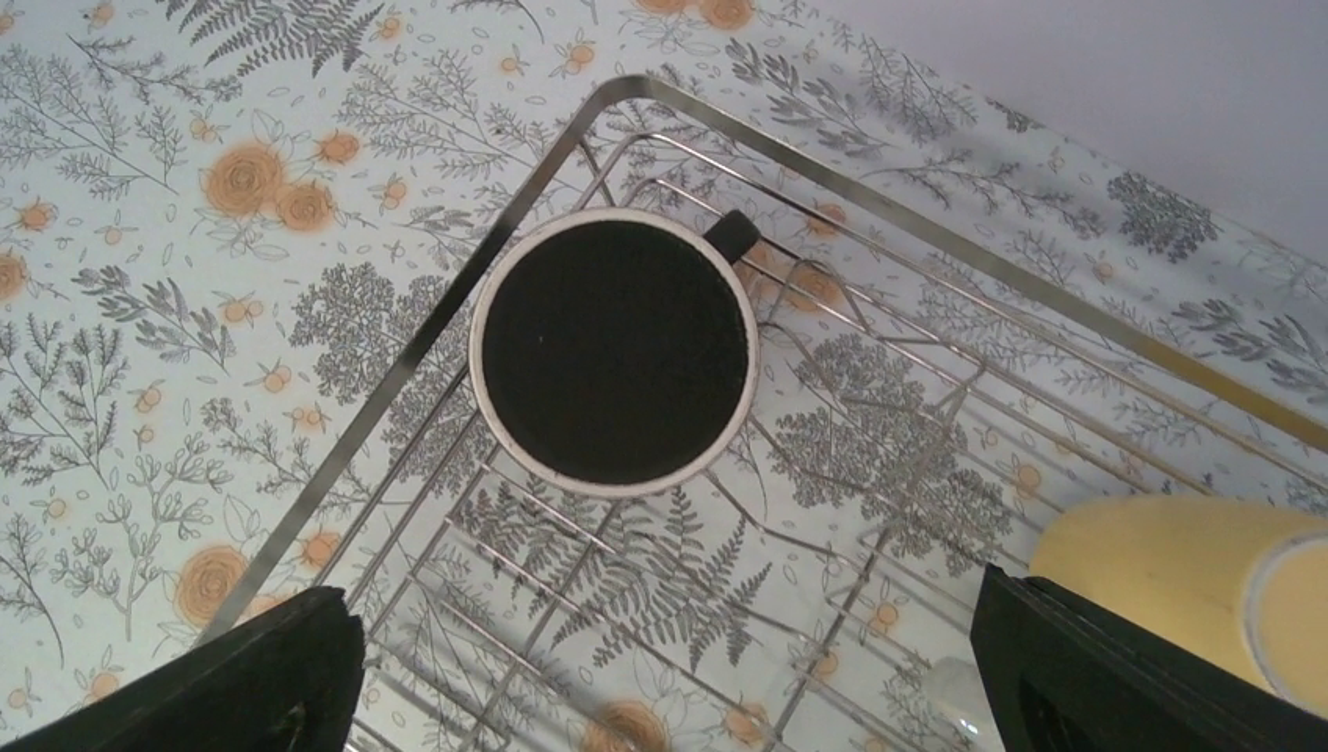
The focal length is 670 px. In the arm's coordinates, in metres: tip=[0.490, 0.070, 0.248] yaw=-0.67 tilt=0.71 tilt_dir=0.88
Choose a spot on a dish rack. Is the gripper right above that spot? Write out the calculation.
Dish rack: pixel (725, 614)
Spot straight below the gripper: (679, 580)
Offset right in the picture ≈ 0.021 m
Offset up in the picture ≈ -0.015 m
Picture right, in the arm's axes = (cos(yaw), sin(yaw)) = (cos(-0.67), sin(-0.67)) = (0.784, -0.621)
Picture up, in the arm's axes = (-sin(yaw), cos(yaw)) = (0.621, 0.784)
Move = offset right × picture right + offset up × picture up = 0.021 × (0.784, -0.621) + (-0.015) × (0.621, 0.784) = (0.007, -0.025) m
Goal = tip + move = (0.490, 0.070) + (0.007, -0.025) = (0.497, 0.045) m
Length of the move = √(0.007² + (-0.025)²) = 0.026 m
Lined up (within 0.02 m)? 0.026 ≥ 0.02, so no
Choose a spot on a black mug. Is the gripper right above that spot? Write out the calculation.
Black mug: pixel (616, 320)
Spot straight below the gripper: (679, 580)
Offset right in the picture ≈ -0.018 m
Offset up in the picture ≈ 0.075 m
Picture right, in the arm's axes = (cos(yaw), sin(yaw)) = (cos(-0.67), sin(-0.67)) = (0.784, -0.621)
Picture up, in the arm's axes = (-sin(yaw), cos(yaw)) = (0.621, 0.784)
Move = offset right × picture right + offset up × picture up = -0.018 × (0.784, -0.621) + 0.075 × (0.621, 0.784) = (0.032, 0.070) m
Goal = tip + move = (0.490, 0.070) + (0.032, 0.070) = (0.522, 0.140) m
Length of the move = √(0.032² + 0.070²) = 0.077 m
Lined up (within 0.02 m)? 0.077 ≥ 0.02, so no
